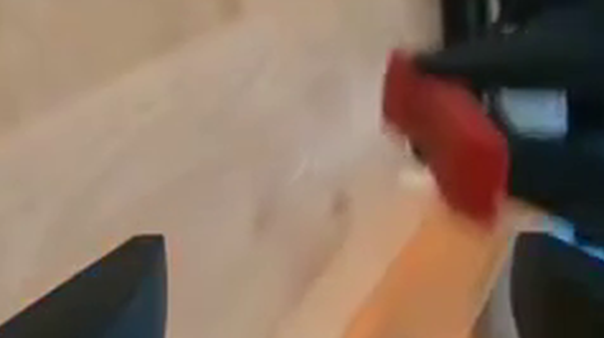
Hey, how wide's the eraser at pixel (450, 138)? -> My estimate is 1.7 cm.
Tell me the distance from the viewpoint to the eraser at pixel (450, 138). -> Roughly 16.7 cm from the viewpoint.
